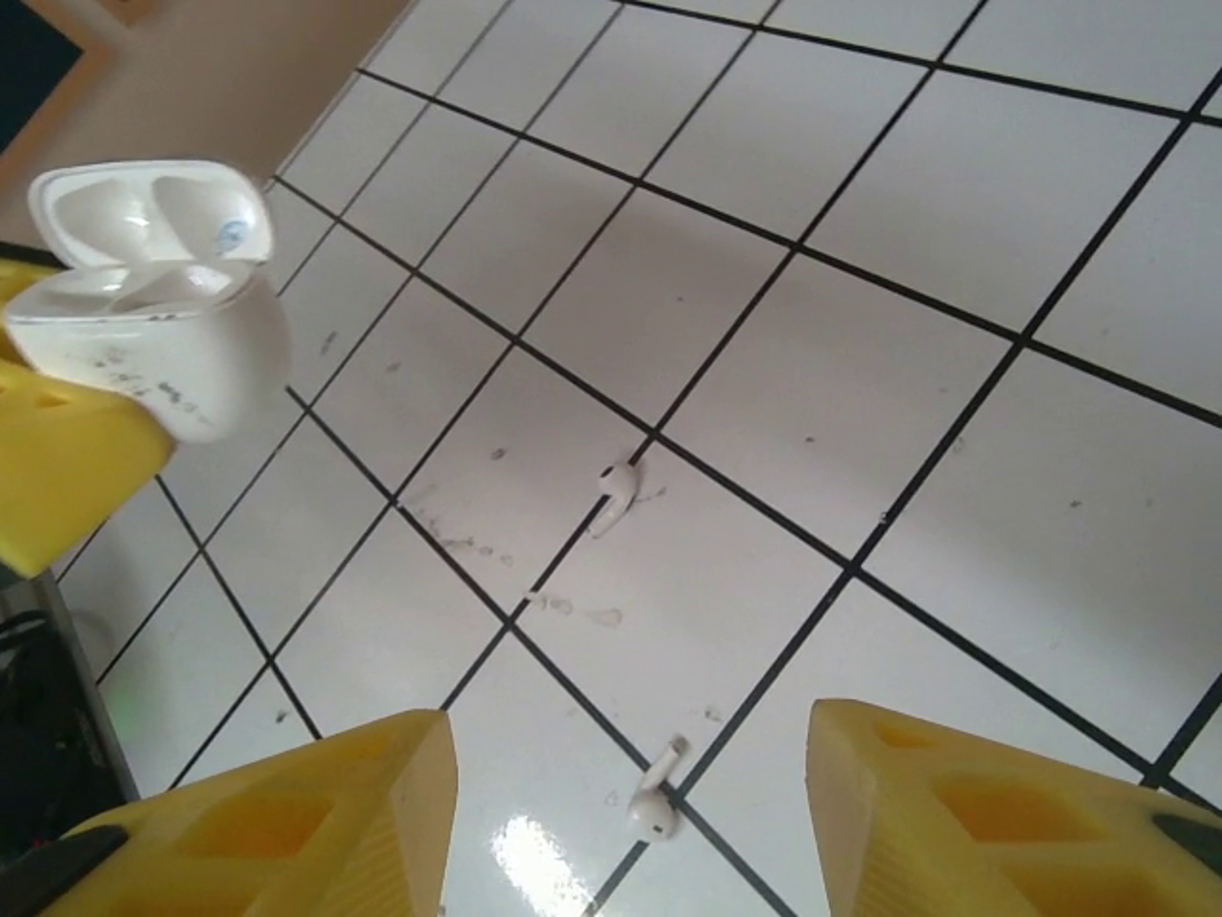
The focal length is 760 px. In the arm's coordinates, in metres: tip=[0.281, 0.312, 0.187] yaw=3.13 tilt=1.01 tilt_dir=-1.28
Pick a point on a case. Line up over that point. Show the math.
Case: at (163, 316)
Spot straight below the gripper: (867, 808)
Error right in the picture ≈ -0.069 m
Error up in the picture ≈ 0.068 m
Picture right, in the arm's axes = (cos(yaw), sin(yaw)) = (cos(3.13), sin(3.13)) = (-1.000, 0.012)
Picture up, in the arm's axes = (-sin(yaw), cos(yaw)) = (-0.012, -1.000)
Move = error right * picture right + error up * picture up = -0.069 * (-1.000, 0.012) + 0.068 * (-0.012, -1.000) = (0.068, -0.069) m
Target = tip + move = (0.281, 0.312) + (0.068, -0.069) = (0.349, 0.243) m
Length of the move = sqrt(0.068^2 + (-0.069)^2) = 0.097 m
Lined up before moving (within 0.02 m)? 0.097 >= 0.02, so no
